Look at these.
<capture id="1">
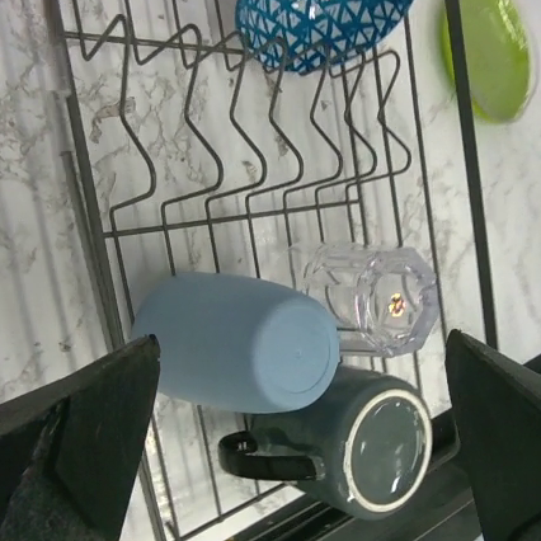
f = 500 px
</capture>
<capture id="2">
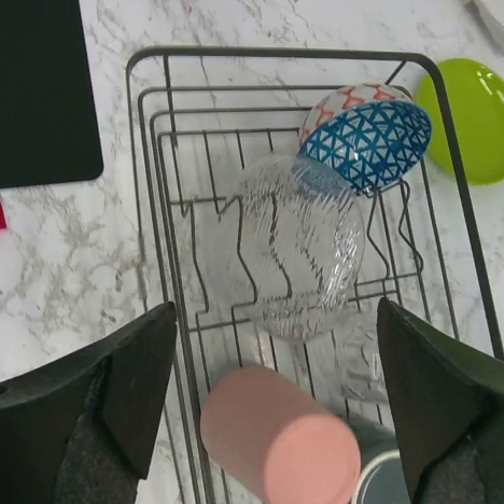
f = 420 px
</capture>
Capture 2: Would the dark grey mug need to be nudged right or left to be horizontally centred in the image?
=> left
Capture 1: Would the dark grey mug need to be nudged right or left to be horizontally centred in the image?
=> left
